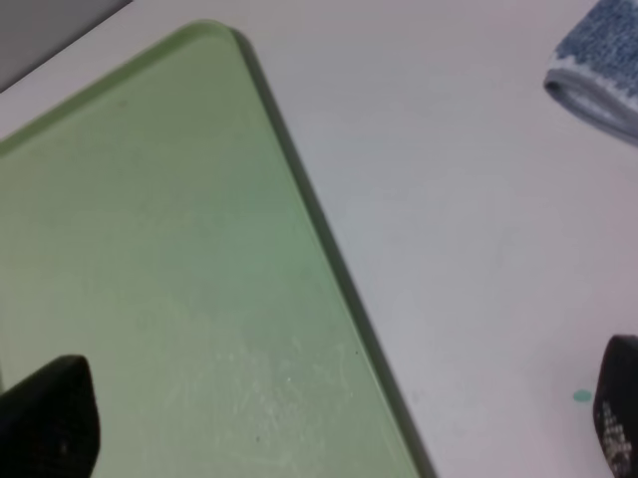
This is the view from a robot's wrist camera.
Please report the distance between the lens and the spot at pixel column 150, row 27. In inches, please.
18.7 inches
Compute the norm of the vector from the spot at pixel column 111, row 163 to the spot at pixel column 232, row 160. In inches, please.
4.0 inches
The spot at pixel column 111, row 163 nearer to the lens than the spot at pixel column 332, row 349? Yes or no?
no
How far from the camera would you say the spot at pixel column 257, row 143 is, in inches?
16.3 inches
